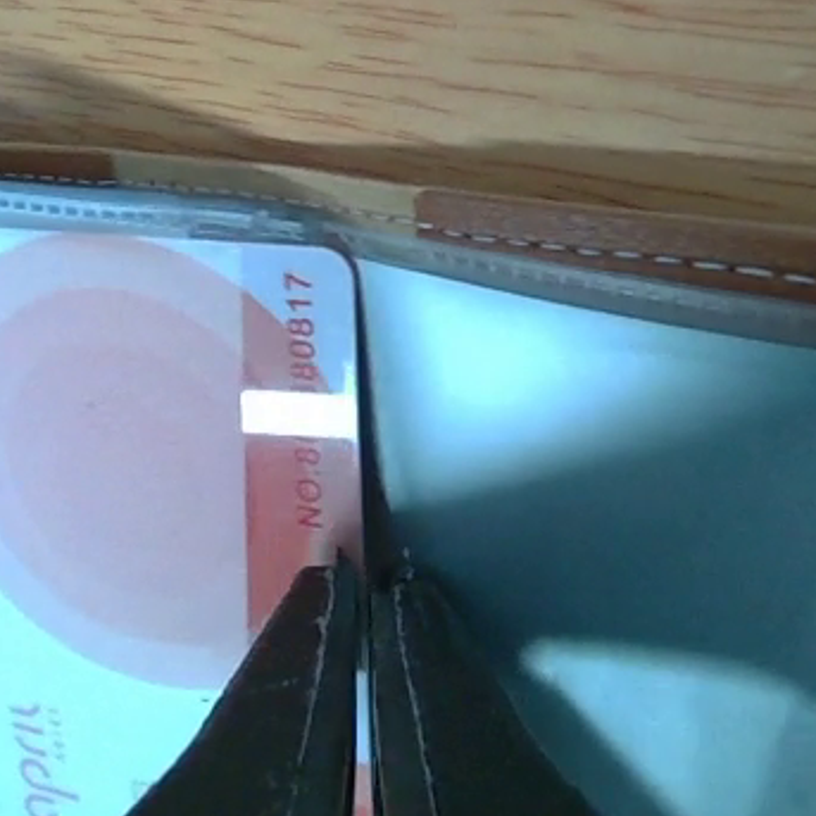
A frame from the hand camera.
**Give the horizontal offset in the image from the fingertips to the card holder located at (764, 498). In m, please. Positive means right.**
0.030

